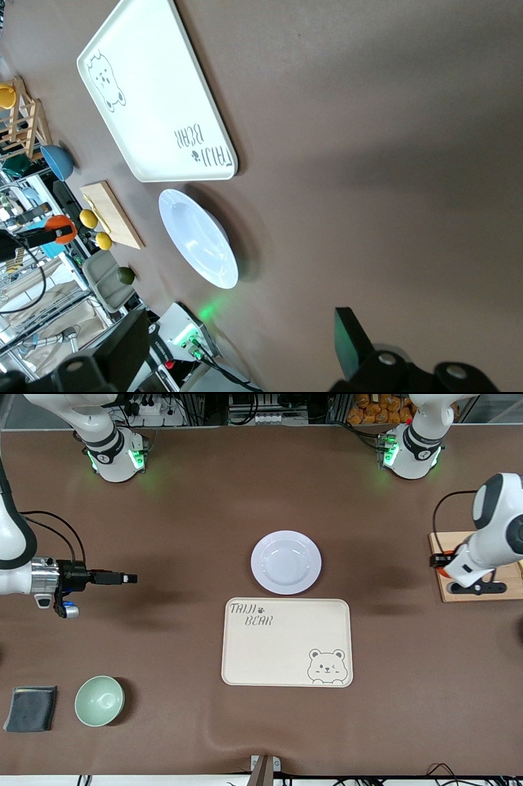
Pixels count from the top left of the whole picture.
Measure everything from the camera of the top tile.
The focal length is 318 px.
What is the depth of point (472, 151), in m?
0.23
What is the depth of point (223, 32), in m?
0.34
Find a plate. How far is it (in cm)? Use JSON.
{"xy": [198, 236], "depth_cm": 63.6}
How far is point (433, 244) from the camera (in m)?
0.29
